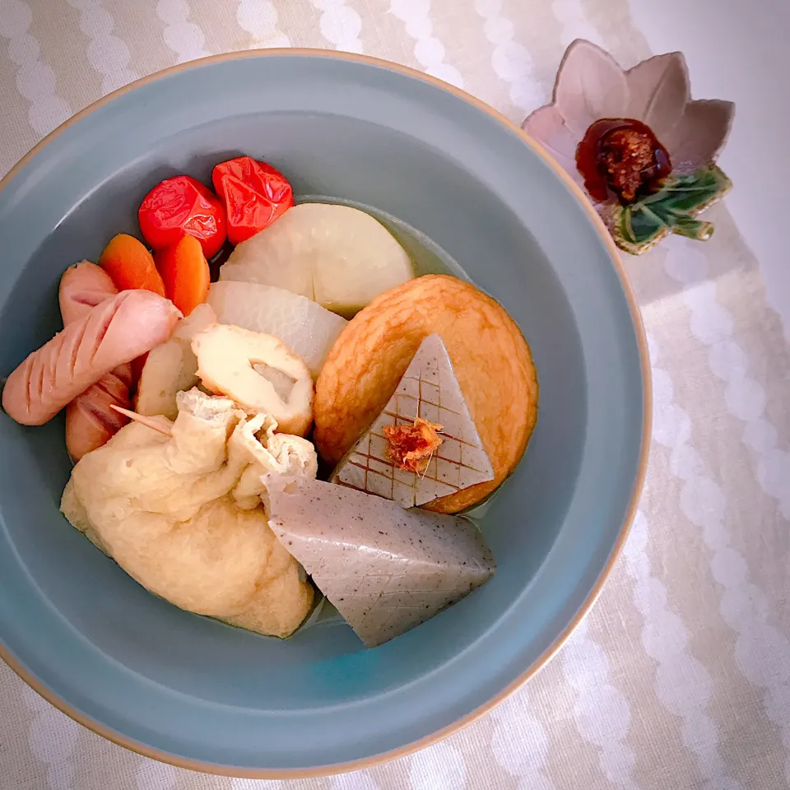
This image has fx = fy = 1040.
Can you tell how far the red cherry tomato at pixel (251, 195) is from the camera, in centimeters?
32.1 cm
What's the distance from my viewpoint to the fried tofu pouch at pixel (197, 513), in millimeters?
308 mm
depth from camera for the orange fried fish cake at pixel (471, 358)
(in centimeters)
32.1 cm
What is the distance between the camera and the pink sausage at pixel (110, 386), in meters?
0.317 m
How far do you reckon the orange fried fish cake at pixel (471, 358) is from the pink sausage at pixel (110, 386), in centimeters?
11.1 cm
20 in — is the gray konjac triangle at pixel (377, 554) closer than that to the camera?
Yes
